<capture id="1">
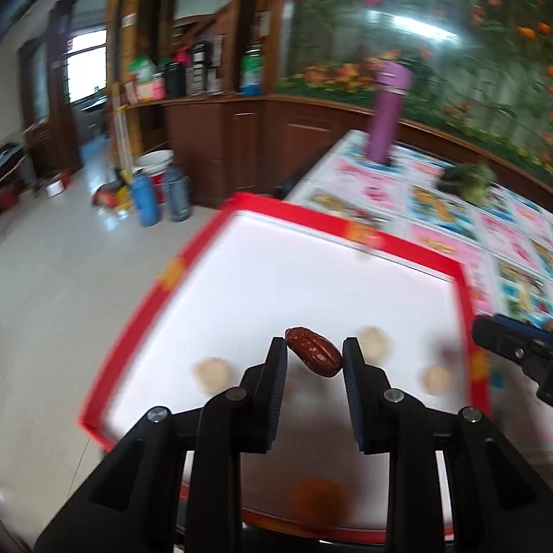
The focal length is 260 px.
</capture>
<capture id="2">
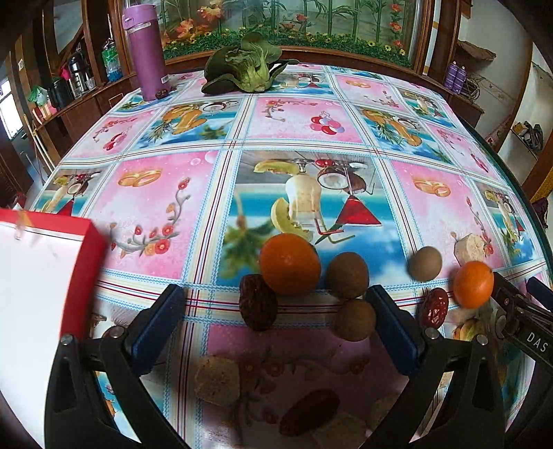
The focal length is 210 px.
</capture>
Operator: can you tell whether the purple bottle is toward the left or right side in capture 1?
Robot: right
